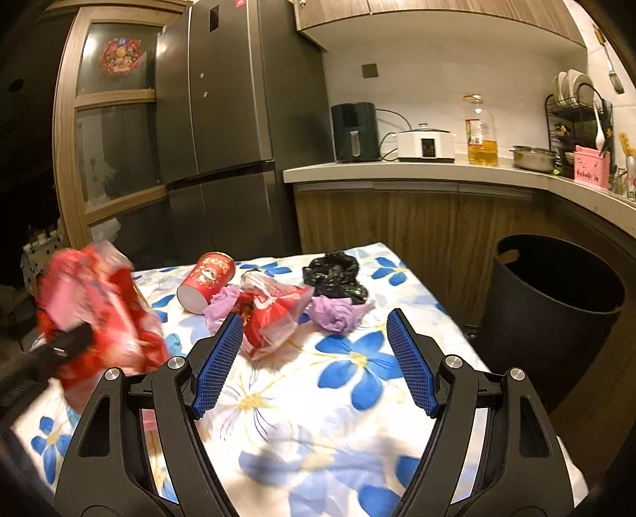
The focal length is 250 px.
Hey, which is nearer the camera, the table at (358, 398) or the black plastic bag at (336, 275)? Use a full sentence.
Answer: The table at (358, 398) and the black plastic bag at (336, 275) differ in depth, and the closer of them is the table.
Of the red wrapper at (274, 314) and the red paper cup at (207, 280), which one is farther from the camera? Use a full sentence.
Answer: Seen from the camera, of the red paper cup at (207, 280) and the red wrapper at (274, 314) the further one is the red paper cup.
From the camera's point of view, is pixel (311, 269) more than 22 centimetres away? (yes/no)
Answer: Yes.
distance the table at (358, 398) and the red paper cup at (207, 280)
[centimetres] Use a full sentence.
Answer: Taking depth into account, the table at (358, 398) and the red paper cup at (207, 280) are 24.0 centimetres apart.
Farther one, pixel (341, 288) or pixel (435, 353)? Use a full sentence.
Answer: Between pixel (341, 288) and pixel (435, 353), the greater distance from the camera belongs to pixel (341, 288).
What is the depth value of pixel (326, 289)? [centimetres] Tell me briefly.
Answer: From the lens, pixel (326, 289) is about 33.1 centimetres away.
